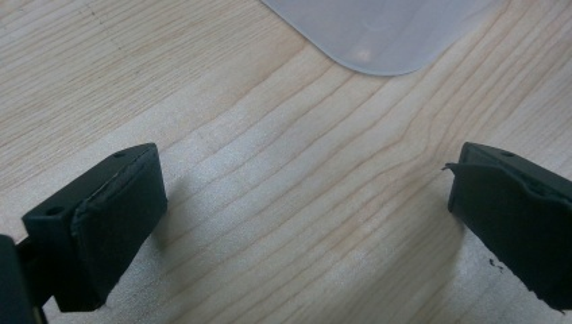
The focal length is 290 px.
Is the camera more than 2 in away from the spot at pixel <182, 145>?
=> yes
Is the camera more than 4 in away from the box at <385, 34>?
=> yes
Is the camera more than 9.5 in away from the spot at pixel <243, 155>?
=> no
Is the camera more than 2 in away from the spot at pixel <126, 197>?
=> yes
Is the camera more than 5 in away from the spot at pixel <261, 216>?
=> no
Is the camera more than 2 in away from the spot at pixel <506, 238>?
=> yes
